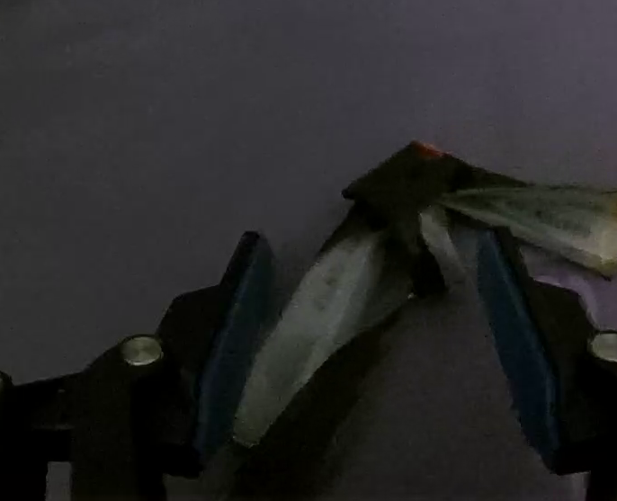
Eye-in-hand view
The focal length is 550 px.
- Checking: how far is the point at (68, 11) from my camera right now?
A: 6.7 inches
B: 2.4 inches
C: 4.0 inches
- A: 6.7 inches
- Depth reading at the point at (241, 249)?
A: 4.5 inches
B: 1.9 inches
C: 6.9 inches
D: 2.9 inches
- A: 4.5 inches
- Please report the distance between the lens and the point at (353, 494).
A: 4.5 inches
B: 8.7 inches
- A: 4.5 inches
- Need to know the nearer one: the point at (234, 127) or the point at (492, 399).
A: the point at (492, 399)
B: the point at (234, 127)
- A: the point at (492, 399)
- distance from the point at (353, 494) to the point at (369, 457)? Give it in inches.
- 0.4 inches.
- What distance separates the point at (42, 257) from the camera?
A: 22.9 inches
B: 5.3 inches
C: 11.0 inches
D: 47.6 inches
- B: 5.3 inches
